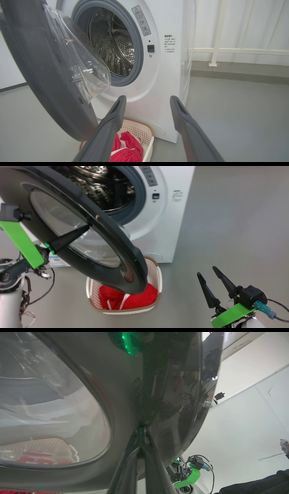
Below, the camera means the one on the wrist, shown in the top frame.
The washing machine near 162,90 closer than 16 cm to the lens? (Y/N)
N
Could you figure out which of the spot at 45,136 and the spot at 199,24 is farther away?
The spot at 199,24
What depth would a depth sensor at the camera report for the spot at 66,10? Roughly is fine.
37 cm
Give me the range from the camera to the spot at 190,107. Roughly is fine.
70 cm
